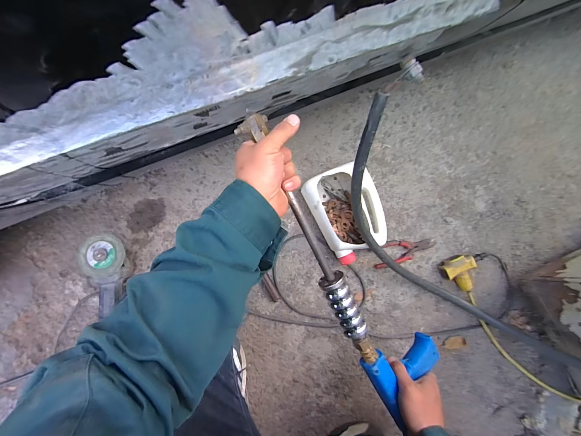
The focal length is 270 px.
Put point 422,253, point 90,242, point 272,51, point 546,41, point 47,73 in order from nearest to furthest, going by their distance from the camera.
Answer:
point 47,73, point 272,51, point 90,242, point 422,253, point 546,41

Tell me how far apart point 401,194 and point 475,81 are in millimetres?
439

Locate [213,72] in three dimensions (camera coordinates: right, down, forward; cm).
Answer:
(-7.9, -14.9, 27.4)

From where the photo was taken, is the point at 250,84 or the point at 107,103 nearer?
the point at 107,103

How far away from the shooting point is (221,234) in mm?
281

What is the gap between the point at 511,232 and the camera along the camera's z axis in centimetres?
75.2

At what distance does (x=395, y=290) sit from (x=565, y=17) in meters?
1.060

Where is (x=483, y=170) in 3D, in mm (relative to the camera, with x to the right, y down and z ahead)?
(563, -139, 778)

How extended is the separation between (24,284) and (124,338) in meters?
0.674

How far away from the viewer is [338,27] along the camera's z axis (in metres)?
0.288

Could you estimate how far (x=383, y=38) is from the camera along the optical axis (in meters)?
0.326

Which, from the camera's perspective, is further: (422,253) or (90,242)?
(422,253)

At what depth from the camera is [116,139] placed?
0.294m

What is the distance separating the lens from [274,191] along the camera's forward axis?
320 millimetres

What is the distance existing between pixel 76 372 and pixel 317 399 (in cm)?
59.7

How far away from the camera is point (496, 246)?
728mm

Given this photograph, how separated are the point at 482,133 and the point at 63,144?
0.978 meters

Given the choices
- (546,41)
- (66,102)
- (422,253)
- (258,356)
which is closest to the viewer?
(66,102)

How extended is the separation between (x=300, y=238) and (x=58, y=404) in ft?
1.855

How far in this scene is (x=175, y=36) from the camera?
225 mm

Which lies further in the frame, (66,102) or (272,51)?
(272,51)

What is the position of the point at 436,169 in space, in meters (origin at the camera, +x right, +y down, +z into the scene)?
(0.420, -0.140, 0.768)

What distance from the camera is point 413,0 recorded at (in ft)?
0.973
